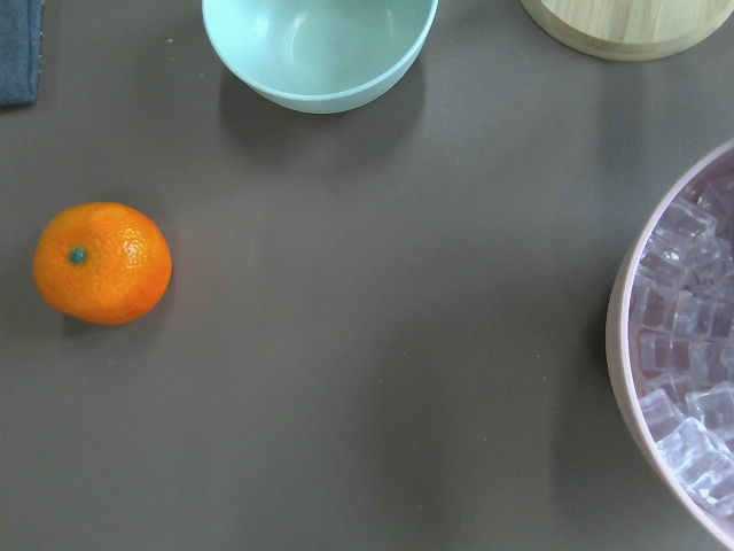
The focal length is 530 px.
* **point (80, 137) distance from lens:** 359 mm
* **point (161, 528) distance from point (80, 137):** 258 mm
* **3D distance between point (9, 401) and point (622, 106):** 428 mm
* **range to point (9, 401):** 334 mm
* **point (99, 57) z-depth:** 367 mm
